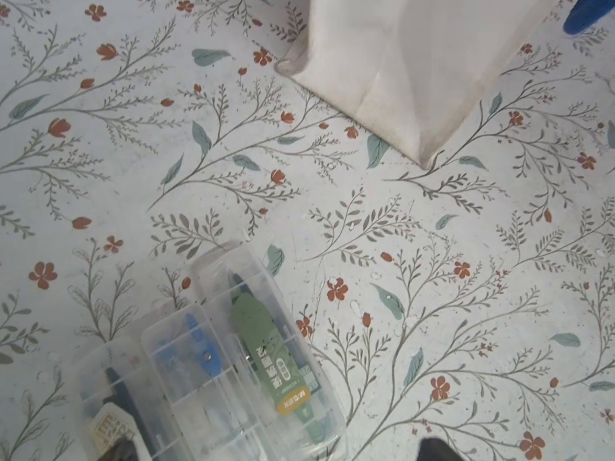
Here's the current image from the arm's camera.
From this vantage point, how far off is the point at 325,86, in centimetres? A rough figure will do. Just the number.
29
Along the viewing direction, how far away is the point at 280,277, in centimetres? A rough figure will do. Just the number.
25
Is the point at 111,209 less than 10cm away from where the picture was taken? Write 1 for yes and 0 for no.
0
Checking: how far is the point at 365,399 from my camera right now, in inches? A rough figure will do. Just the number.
9
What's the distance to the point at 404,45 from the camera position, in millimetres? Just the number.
246
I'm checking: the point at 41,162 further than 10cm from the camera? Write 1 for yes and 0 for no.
1
